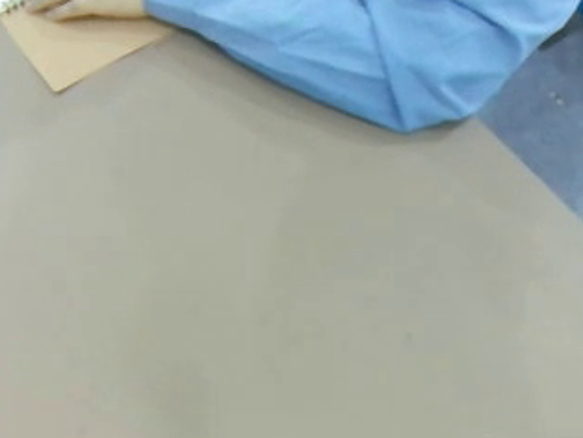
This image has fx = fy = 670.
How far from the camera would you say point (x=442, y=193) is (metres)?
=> It's about 0.570 m away.
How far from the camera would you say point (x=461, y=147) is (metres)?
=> It's about 0.597 m away.
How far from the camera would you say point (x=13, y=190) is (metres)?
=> It's about 0.536 m away.
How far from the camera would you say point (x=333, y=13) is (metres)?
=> It's about 0.565 m away.
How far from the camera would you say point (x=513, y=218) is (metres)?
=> It's about 0.566 m away.
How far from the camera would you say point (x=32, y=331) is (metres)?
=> It's about 0.479 m away.
